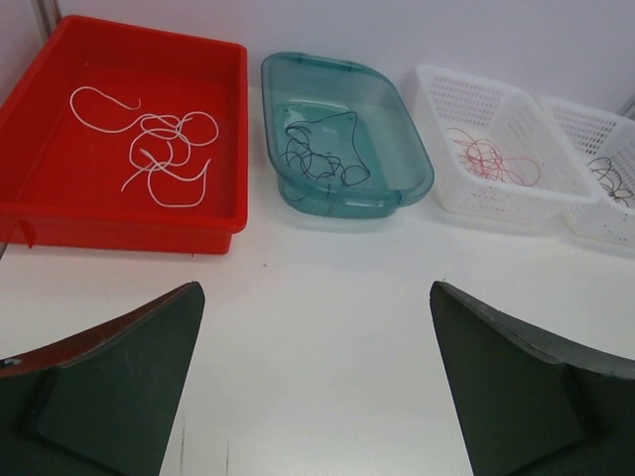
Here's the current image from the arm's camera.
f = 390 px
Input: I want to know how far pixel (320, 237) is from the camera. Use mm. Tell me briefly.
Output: Roughly 559 millimetres.
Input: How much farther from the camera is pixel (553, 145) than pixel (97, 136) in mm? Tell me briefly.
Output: Close to 152 millimetres.
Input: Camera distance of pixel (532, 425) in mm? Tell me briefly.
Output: Somewhere near 78 millimetres.
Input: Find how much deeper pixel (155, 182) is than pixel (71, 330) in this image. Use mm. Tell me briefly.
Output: 143 millimetres farther.
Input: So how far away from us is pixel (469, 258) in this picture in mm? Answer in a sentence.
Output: It's 607 millimetres away.
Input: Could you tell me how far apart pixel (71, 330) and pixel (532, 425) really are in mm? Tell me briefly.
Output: Around 440 millimetres, point to point.
